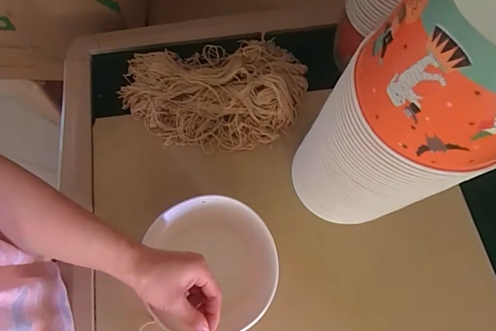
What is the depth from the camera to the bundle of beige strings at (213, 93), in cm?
63.4
